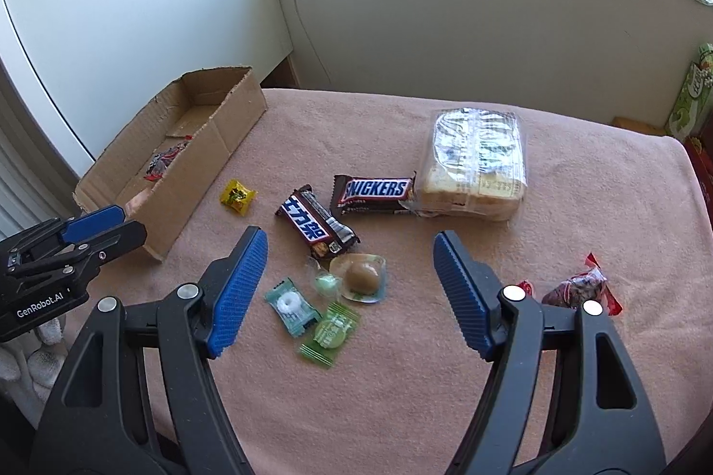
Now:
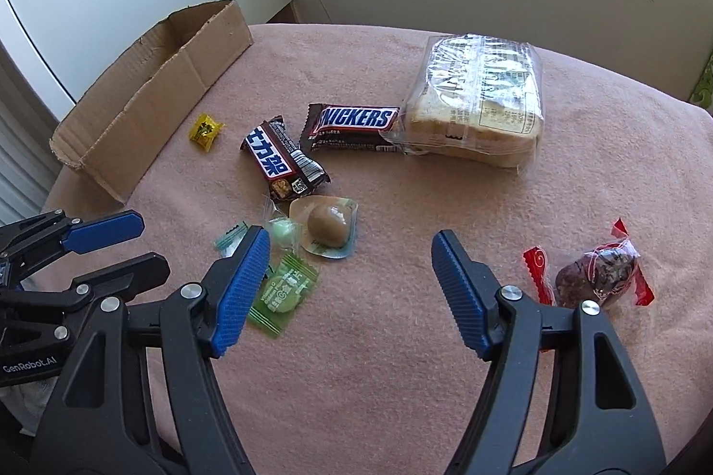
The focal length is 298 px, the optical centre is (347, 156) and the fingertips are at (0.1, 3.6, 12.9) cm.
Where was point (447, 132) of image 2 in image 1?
[453, 200]
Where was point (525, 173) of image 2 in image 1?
[514, 225]
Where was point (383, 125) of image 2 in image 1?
[400, 194]
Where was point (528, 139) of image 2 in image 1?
[515, 200]
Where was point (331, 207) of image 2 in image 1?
[363, 263]
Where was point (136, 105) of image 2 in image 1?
[172, 171]
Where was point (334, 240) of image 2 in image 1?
[369, 288]
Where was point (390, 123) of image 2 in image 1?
[406, 193]
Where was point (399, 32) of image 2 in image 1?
[402, 101]
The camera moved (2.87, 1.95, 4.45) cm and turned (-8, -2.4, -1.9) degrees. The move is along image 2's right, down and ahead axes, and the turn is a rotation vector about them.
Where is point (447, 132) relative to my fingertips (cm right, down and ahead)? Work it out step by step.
Match in image 1: (453, 200)
Lens distortion: too large to triangulate
Depth by eye ≈ 15.9 cm
Right of the camera ≈ 5.6 cm
Down from the camera ≈ -1.4 cm
Offset = (right, down, depth) - fingertips = (5.6, -1.4, 15.9) - (0.1, 3.6, 12.9) = (5.5, -5.0, 3.0) cm
Between the fingers? no
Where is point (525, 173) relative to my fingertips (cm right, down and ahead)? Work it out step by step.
Match in image 1: (514, 225)
Lens distortion: too large to triangulate
Depth by eye ≈ 16.6 cm
Right of the camera ≈ 11.5 cm
Down from the camera ≈ 1.1 cm
Offset = (right, down, depth) - fingertips = (11.5, 1.1, 16.6) - (0.1, 3.6, 12.9) = (11.4, -2.5, 3.7) cm
Between the fingers? no
